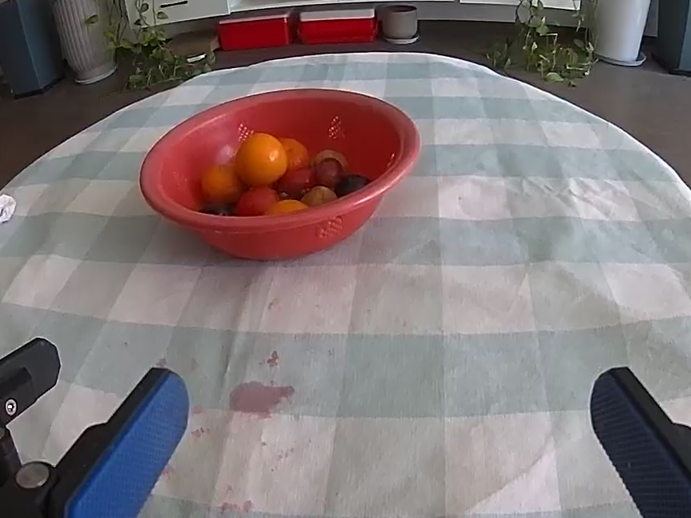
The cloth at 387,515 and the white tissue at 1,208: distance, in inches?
It's about 16.8 inches.

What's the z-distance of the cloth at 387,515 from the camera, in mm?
About 189 millimetres.

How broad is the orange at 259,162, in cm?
3.9 centimetres wide.

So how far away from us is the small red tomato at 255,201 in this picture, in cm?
Around 32.6 centimetres.

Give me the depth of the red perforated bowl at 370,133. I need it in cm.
That's 38.1 centimetres.

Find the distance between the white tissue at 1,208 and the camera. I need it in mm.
Somewhere near 357 millimetres.

